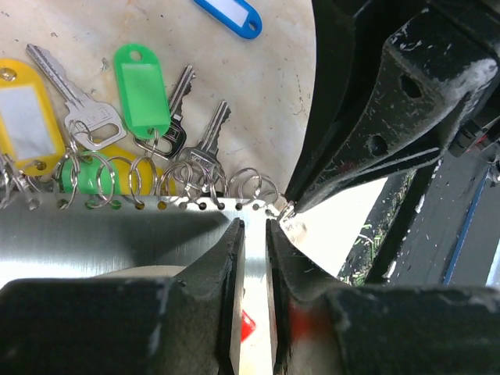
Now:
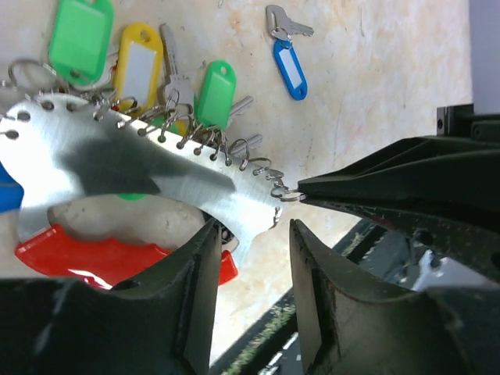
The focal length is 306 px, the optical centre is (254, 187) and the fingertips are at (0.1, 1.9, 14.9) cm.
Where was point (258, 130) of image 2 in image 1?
[218, 101]
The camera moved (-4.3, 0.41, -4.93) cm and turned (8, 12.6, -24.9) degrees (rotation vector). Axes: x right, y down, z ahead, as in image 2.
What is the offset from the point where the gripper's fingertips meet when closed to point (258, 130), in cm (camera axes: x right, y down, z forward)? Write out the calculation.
In image 1: (218, 101)
Lens distortion: small
Corrected for the turn = (218, 101) rotated by (-8, -12.6, 24.9) degrees = (183, 121)
Parallax in x = 183 - 258 = -75 px
Pixels from centre = 183 - 254 = -71 px
Depth = (focal length * move right - pixels from centre * move ahead) / parallax = (306 * (-4.3) - (-71) * (-4.93)) / (-75) = (-1315.8 - 350.03) / (-75) = -1665.83 / (-75) = 22.2 cm
Right of the camera = (x - centre x) * depth / focal length = (258 - 254) * 22.2 / 306 = 0.3 cm
Down from the camera = (y - centre y) * depth / focal length = (130 - 187) * 22.2 / 306 = -4.1 cm
Offset = (right, down, depth) - fingertips = (0.3, -4.1, 22.2) - (0.1, 1.9, 14.9) = (0.2, -6.0, 7.3) cm
Between the fingers? no
